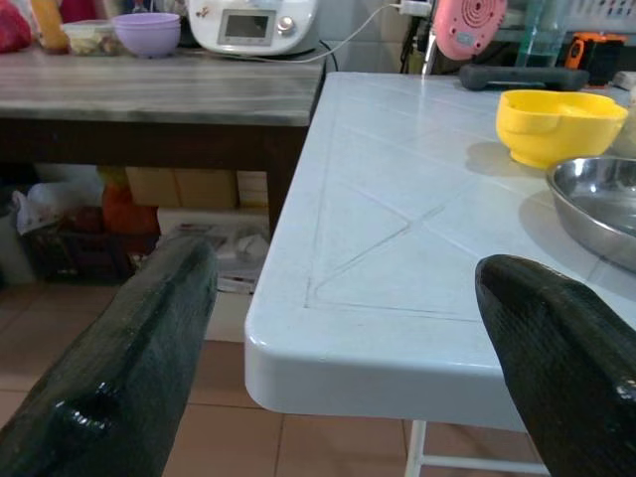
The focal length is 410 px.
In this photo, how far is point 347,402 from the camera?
0.666 ft

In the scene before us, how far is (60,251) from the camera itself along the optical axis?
1.27 m

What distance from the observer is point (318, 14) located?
0.88 meters

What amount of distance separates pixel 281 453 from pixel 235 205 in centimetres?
65.3

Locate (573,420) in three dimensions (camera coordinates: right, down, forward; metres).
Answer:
(0.042, 0.030, 0.067)

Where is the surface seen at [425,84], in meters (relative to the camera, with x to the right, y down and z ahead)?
(0.179, -0.267, 0.708)

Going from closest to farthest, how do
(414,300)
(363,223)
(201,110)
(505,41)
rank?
(414,300), (363,223), (201,110), (505,41)

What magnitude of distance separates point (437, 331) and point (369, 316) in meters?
0.04

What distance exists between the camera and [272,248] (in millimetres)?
270

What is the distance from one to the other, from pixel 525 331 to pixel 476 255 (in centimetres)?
19.5

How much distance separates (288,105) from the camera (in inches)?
22.20

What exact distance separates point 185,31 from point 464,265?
3.145 feet

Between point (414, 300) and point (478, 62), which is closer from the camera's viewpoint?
point (414, 300)

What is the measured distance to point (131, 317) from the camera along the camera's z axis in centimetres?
6.6

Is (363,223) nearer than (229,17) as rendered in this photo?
Yes

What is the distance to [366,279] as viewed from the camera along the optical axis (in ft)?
0.79

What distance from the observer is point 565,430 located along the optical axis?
0.227 feet

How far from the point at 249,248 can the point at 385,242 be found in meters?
0.79

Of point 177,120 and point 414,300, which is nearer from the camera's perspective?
point 414,300

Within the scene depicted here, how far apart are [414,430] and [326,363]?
2.075 ft

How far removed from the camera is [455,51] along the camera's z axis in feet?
2.42

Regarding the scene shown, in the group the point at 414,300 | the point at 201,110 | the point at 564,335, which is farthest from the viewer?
the point at 201,110

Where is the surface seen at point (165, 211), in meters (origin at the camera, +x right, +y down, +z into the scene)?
(-0.451, -0.076, 1.156)
